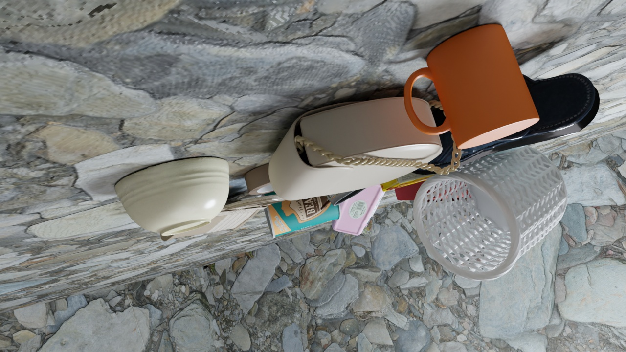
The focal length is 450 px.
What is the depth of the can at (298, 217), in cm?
93.2
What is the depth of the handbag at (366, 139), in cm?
58.9
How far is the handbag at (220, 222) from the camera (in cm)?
78.9
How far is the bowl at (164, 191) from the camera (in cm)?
60.2
